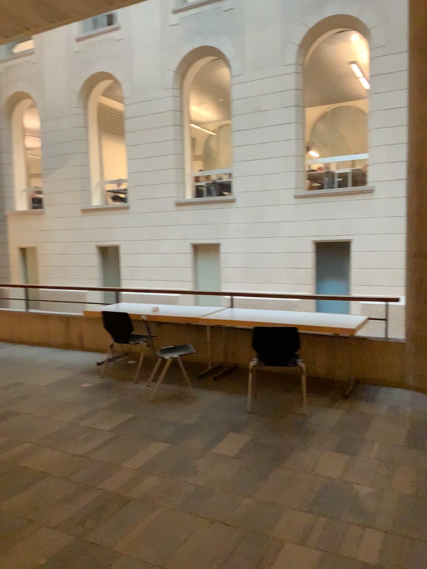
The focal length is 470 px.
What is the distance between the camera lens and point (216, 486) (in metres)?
3.04

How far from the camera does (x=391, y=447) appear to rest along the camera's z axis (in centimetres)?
357

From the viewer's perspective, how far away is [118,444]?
12.1 feet

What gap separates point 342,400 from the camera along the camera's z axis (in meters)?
4.59

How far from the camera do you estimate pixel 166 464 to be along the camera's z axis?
3355 millimetres

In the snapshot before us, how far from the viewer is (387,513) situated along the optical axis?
2.71 metres

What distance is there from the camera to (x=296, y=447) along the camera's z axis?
3594mm

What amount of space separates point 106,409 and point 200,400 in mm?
911

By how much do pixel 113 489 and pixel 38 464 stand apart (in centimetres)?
71

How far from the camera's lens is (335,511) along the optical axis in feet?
8.98

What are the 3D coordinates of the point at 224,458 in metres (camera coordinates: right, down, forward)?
(0.07, 1.28, 3.44)

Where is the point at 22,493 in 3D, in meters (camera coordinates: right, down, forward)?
(-1.22, 1.34, 3.00)

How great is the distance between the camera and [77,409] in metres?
4.49

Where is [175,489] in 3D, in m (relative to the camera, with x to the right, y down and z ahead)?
(-0.25, 1.32, 3.02)
